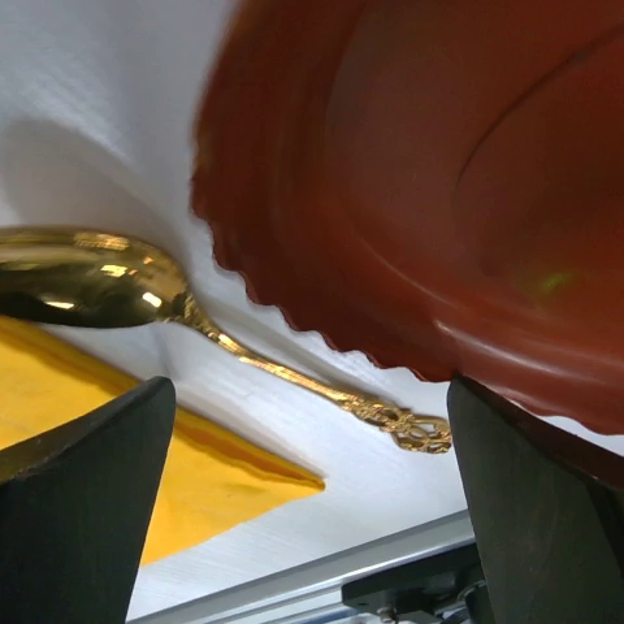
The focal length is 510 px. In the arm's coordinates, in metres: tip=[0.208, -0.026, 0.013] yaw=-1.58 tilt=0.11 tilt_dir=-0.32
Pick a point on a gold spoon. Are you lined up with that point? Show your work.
Gold spoon: at (60, 276)
Spot straight below the gripper: (309, 373)
Error right in the image ≈ -0.050 m
Error up in the image ≈ 0.053 m
Image right, in the arm's axes = (cos(yaw), sin(yaw)) = (cos(-1.58), sin(-1.58)) = (-0.009, -1.000)
Image up, in the arm's axes = (-sin(yaw), cos(yaw)) = (1.000, -0.009)
Move = error right × image right + error up × image up = -0.050 × (-0.009, -1.000) + 0.053 × (1.000, -0.009) = (0.053, 0.050) m
New position = tip + move = (0.208, -0.026) + (0.053, 0.050) = (0.261, 0.024) m
Distance to move = √(0.053² + 0.050²) = 0.073 m
Lined up (within 0.02 m)? 0.073 ≥ 0.02, so no
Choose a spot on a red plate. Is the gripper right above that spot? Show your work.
Red plate: at (482, 189)
Spot straight below the gripper: (309, 373)
Error right in the image ≈ 0.035 m
Error up in the image ≈ 0.065 m
Image right, in the arm's axes = (cos(yaw), sin(yaw)) = (cos(-1.58), sin(-1.58)) = (-0.009, -1.000)
Image up, in the arm's axes = (-sin(yaw), cos(yaw)) = (1.000, -0.009)
Move = error right × image right + error up × image up = 0.035 × (-0.009, -1.000) + 0.065 × (1.000, -0.009) = (0.065, -0.036) m
New position = tip + move = (0.208, -0.026) + (0.065, -0.036) = (0.273, -0.062) m
Distance to move = √(0.065² + (-0.036)²) = 0.074 m
Lined up (within 0.02 m)? 0.074 ≥ 0.02, so no
